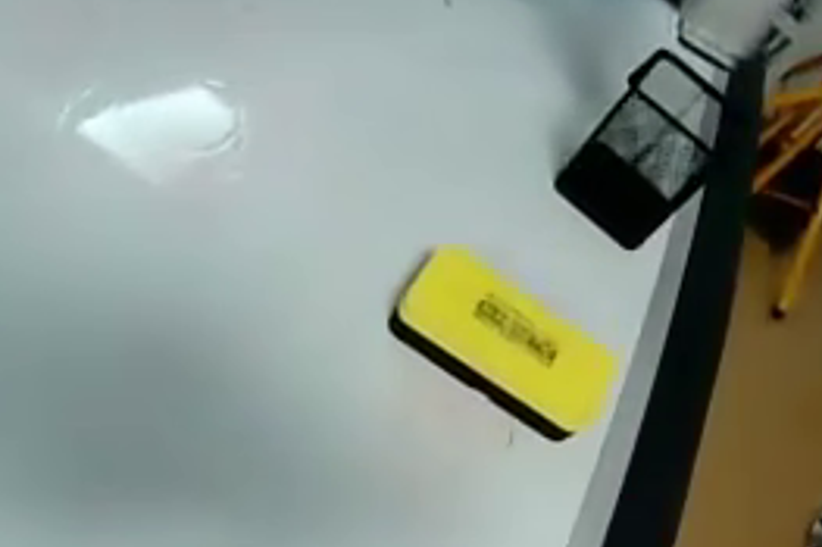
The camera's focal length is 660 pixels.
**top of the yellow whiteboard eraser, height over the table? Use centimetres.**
About 2.7 centimeters.

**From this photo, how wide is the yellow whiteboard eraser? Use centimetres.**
About 5.5 centimeters.

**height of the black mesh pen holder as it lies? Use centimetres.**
About 9.6 centimeters.

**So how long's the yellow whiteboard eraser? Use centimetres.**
About 11.2 centimeters.

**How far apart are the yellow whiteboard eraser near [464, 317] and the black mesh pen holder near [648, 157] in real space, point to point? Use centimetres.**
About 16.2 centimeters.

